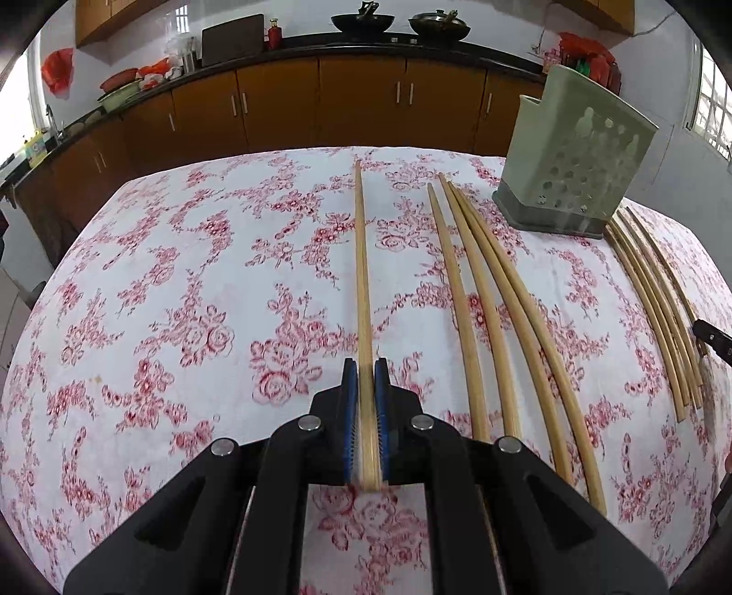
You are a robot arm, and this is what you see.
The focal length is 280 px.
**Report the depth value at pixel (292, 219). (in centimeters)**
20.6

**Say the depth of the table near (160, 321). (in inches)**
5.6

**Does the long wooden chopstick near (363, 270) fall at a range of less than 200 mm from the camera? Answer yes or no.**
Yes

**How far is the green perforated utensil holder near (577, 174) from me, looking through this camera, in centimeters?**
16.3

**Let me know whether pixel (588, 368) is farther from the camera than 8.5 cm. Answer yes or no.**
Yes

